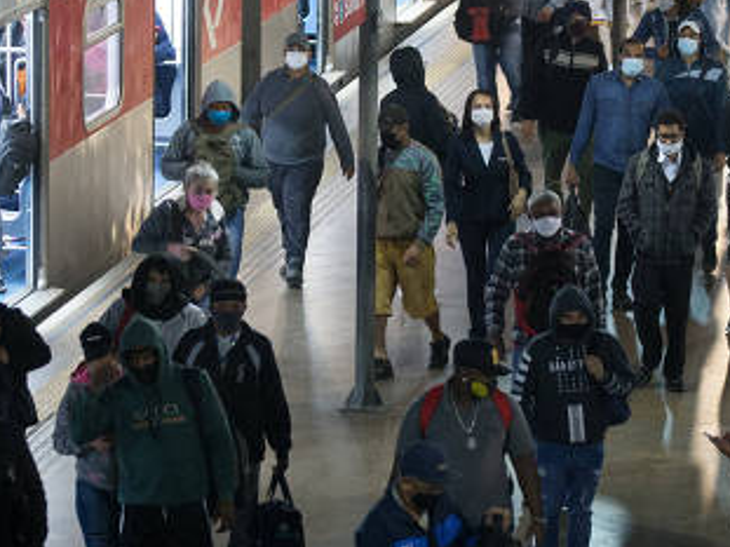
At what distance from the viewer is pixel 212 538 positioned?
13778 millimetres

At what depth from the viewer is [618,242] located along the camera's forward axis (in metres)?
18.5

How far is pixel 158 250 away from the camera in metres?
15.8

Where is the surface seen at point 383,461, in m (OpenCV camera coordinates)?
(0.10, 0.96, 16.10)

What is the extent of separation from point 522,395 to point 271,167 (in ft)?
19.6

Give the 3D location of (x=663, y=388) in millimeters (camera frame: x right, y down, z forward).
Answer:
(1649, 637, 17311)

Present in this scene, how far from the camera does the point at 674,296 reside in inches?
662

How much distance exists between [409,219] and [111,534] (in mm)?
4849

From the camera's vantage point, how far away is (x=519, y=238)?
50.0 feet

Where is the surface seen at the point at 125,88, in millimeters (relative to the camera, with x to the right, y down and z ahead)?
(-1485, -1151, 19495)

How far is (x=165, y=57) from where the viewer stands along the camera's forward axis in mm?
20847

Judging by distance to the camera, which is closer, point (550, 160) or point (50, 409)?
point (50, 409)

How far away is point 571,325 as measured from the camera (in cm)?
1328

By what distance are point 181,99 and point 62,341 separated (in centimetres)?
348

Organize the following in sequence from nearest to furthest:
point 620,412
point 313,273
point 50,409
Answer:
1. point 620,412
2. point 50,409
3. point 313,273

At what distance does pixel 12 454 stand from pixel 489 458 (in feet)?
6.57

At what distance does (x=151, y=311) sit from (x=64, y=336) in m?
4.11

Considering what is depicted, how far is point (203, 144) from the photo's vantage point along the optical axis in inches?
711

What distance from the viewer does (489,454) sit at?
12439 mm

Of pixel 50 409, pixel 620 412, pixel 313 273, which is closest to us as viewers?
pixel 620 412

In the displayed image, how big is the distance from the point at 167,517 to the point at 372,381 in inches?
184

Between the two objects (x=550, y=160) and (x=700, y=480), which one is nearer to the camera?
(x=700, y=480)
